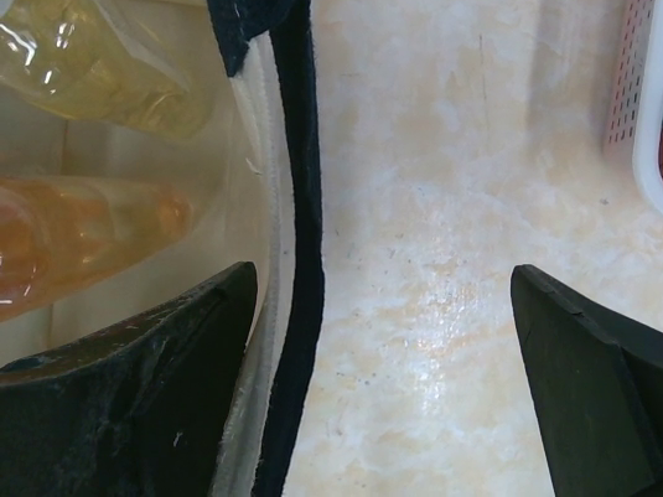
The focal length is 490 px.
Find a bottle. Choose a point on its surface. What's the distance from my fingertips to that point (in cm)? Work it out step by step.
Where the fingertips would meet: pixel (383, 269), depth: about 14.9 cm
Bottle: pixel (76, 60), depth: about 18.5 cm
Ahead = object depth - fingertip depth = 18.5 - 14.9 = 3.6 cm
Right of the fingertips: about -12.0 cm
Down from the fingertips: about -7.5 cm
Total distance = sqrt(ahead^2 + right^2 + down^2) = sqrt(3.6^2 + (-12.0)^2 + (-7.5)^2) = 14.6 cm
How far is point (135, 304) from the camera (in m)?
0.323
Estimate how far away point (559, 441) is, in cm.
10.9
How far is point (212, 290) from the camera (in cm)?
11.5
